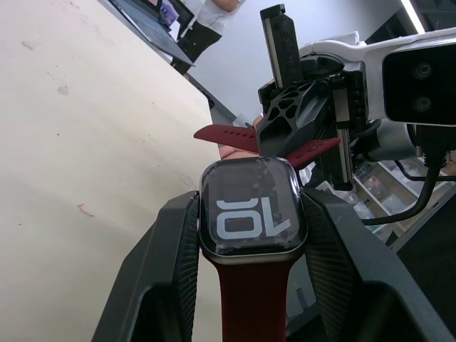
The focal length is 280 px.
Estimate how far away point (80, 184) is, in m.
0.177
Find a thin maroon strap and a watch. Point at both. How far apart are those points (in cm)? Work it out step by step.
Thin maroon strap: pixel (254, 288), depth ≈ 8.6 cm
Watch: pixel (252, 217), depth ≈ 8.5 cm
Gap across the image ≈ 2.2 cm
Depth gap = 8.6 - 8.5 = 0.1 cm
Distance = √(gap across the image² + depth gap²) = √(2.2² + 0.1²) = 2.2 cm
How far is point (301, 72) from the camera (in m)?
0.161
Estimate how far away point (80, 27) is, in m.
0.345
